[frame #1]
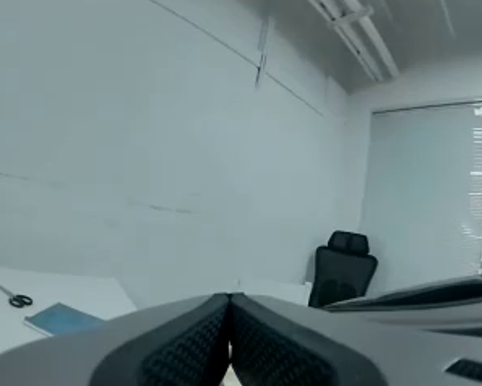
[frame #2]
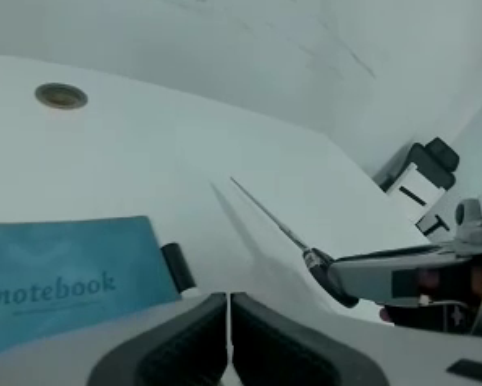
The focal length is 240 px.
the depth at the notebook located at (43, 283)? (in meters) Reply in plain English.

The depth of the notebook located at (43, 283) is 0.11m.

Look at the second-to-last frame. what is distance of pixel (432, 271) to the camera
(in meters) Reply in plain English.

From the lens, pixel (432, 271) is about 1.77m away.

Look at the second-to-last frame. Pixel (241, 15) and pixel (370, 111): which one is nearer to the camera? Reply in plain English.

Depth-wise, of pixel (241, 15) and pixel (370, 111), the nearer is pixel (241, 15).

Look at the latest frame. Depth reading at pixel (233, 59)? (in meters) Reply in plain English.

From where the picture was taken, pixel (233, 59) is about 0.66m away.

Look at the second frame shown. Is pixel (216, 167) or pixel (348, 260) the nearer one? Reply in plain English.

Pixel (216, 167) and pixel (348, 260) differ in depth, and the closer of them is pixel (348, 260).

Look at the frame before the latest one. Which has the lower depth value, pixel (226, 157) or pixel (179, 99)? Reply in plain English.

For pixel (226, 157) versus pixel (179, 99), closer to the camera is pixel (179, 99).

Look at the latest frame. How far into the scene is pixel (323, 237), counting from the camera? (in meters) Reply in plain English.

The camera sees pixel (323, 237) at a depth of 0.33m.

